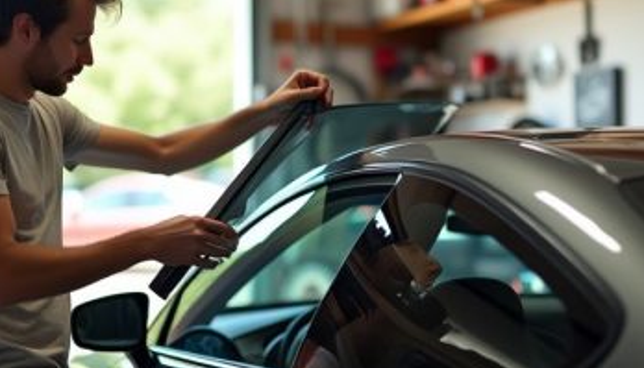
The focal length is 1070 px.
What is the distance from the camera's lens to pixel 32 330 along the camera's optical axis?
1.75 m

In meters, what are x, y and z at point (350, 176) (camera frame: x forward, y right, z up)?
(1.60, 0.04, 0.01)

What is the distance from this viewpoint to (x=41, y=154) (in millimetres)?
1859

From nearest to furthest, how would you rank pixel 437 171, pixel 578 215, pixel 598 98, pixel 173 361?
pixel 578 215 → pixel 437 171 → pixel 173 361 → pixel 598 98

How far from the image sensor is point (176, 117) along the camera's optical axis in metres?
21.7

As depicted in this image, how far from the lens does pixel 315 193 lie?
1754 millimetres

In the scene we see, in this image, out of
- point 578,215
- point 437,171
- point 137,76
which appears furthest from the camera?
point 137,76

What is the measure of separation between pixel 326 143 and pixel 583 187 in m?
1.93

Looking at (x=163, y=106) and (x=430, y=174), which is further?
(x=163, y=106)

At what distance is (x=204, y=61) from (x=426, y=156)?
21.0 m

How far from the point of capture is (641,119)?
5.30 m

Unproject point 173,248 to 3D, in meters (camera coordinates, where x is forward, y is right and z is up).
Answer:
(1.62, -0.23, -0.10)

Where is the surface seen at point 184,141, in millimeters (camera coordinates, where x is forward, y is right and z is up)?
(2265, -291, 89)

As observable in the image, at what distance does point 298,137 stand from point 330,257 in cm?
509

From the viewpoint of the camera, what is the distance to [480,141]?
1.35 metres

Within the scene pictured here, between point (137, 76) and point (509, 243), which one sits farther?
point (137, 76)

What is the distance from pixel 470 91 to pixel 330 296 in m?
4.95

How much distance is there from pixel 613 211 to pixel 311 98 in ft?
3.65

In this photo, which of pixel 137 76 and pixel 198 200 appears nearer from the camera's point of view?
pixel 198 200

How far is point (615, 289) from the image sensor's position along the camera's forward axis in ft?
3.40

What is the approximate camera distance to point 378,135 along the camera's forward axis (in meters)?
5.10

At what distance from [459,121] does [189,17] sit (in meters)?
16.5

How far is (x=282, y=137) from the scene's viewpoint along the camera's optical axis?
2012 mm
